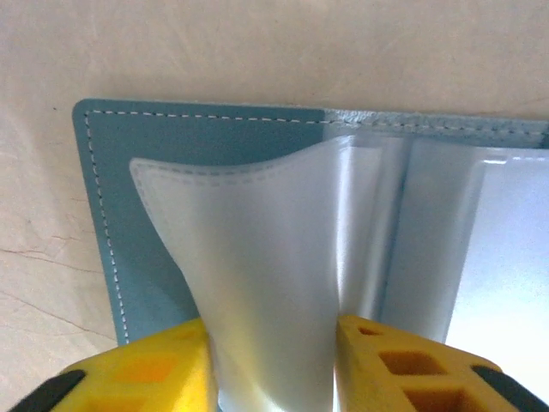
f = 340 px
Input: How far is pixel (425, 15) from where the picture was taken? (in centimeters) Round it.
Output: Approximately 7 centimeters.
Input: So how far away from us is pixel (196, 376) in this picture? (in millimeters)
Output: Close to 69 millimeters.
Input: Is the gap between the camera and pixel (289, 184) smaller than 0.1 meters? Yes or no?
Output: yes
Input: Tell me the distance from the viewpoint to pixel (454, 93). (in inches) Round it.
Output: Depth: 3 inches.
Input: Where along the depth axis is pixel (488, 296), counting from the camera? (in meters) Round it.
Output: Its depth is about 0.08 meters.
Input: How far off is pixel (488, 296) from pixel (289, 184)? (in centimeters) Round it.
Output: Around 6 centimeters, point to point.
